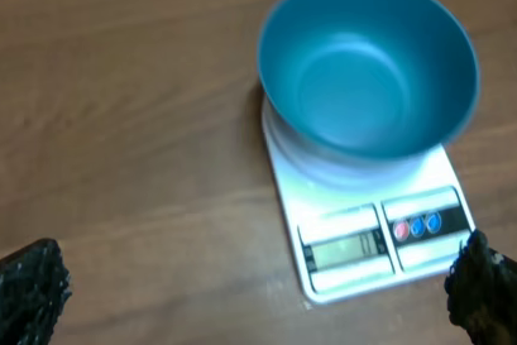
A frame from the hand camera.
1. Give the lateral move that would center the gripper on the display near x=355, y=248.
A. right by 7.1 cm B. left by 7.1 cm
A
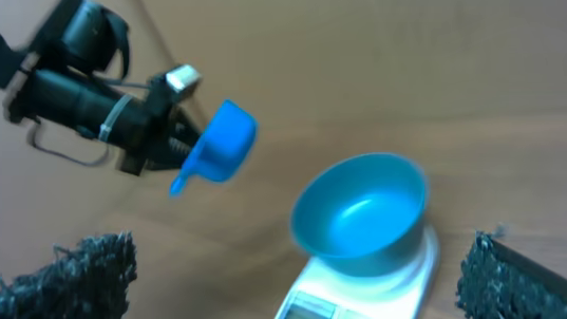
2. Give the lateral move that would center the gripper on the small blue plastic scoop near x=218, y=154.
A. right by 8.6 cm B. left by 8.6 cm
B
